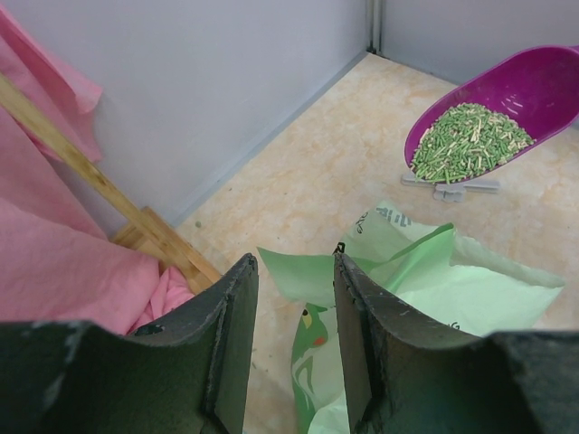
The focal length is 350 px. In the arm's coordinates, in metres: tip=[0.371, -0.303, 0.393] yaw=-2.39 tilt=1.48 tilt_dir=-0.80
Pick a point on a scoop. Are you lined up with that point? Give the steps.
Scoop: pixel (531, 88)
Going straight down, the gripper lands at: (355, 395)
Offset right in the image ≈ 0.150 m
Offset up in the image ≈ 0.135 m
Image right, in the arm's axes = (cos(yaw), sin(yaw)) = (cos(-2.39), sin(-2.39)) = (-0.731, -0.683)
Image up, in the arm's axes = (-sin(yaw), cos(yaw)) = (0.683, -0.731)
Move = offset right · image right + offset up · image up = 0.150 · (-0.731, -0.683) + 0.135 · (0.683, -0.731) = (-0.017, -0.201) m
Target = tip + move = (0.371, -0.303) + (-0.017, -0.201) = (0.354, -0.504) m
Length of the move = √((-0.017)² + (-0.201)²) = 0.202 m
Lined up (within 0.02 m)? 0.202 ≥ 0.02, so no
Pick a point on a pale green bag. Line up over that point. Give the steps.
Pale green bag: pixel (473, 289)
Going straight down, the gripper lands at: (355, 395)
Offset right in the image ≈ 0.105 m
Offset up in the image ≈ 0.035 m
Image right, in the arm's axes = (cos(yaw), sin(yaw)) = (cos(-2.39), sin(-2.39)) = (-0.731, -0.683)
Image up, in the arm's axes = (-sin(yaw), cos(yaw)) = (0.683, -0.731)
Move = offset right · image right + offset up · image up = 0.105 · (-0.731, -0.683) + 0.035 · (0.683, -0.731) = (-0.053, -0.097) m
Target = tip + move = (0.371, -0.303) + (-0.053, -0.097) = (0.318, -0.400) m
Length of the move = √((-0.053)² + (-0.097)²) = 0.111 m
Already lined up (within 0.02 m)? 0.111 ≥ 0.02, so no
